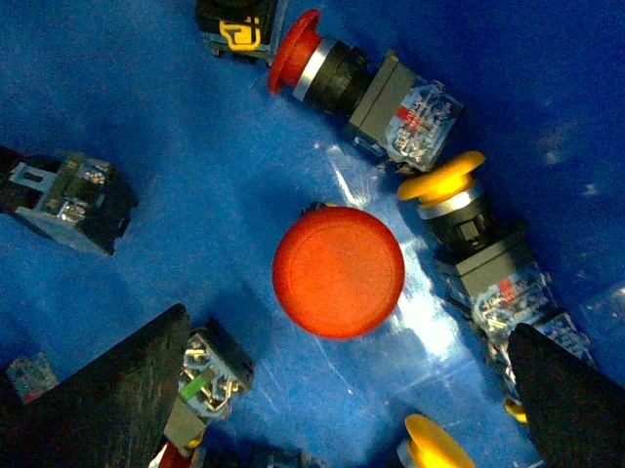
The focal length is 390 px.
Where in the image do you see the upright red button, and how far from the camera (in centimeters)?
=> x=338, y=270, 10.5 cm
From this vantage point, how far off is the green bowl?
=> Green bowl not visible.
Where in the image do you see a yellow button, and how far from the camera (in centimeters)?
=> x=445, y=183, 14.7 cm
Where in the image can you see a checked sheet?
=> Checked sheet not found.
